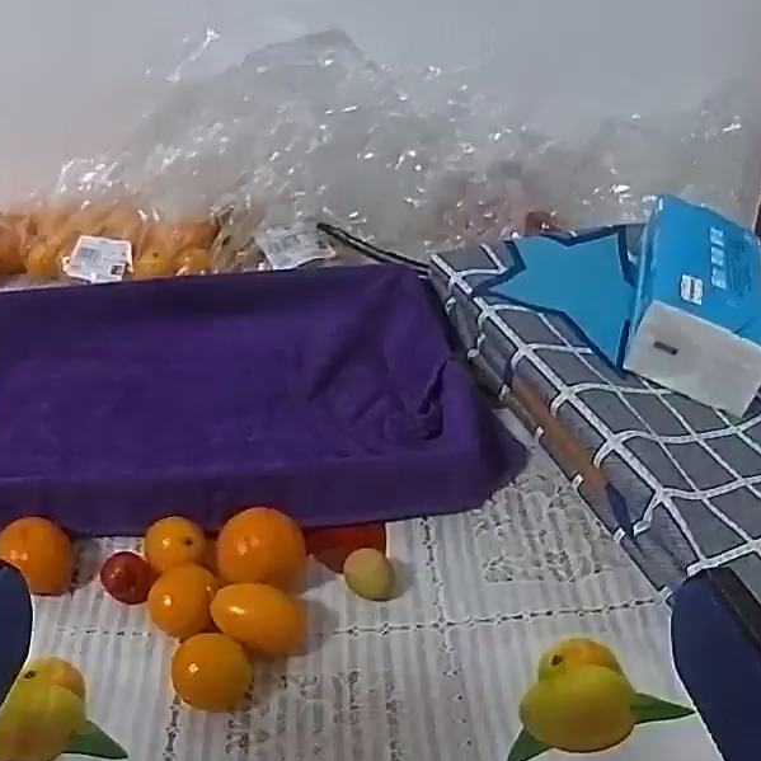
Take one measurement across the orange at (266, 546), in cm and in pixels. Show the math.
Physical size ≈ 4.2 cm
Opposite edges: (216, 542), (305, 549)
Apparent size = √((305 - 216)² + (549 - 542)²) = 89 px
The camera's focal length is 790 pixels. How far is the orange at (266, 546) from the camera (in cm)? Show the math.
Depth = focal length · physical size / apparent size = 790 · 4.2 / 89 = 37.3 cm
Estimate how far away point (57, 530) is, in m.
0.372
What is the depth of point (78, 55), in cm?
62.6
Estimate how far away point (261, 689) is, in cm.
32.5
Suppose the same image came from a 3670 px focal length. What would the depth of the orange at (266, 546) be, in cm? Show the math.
Depth = focal length · physical size / apparent size = 3670 · 4.2 / 89 = 173.2 cm
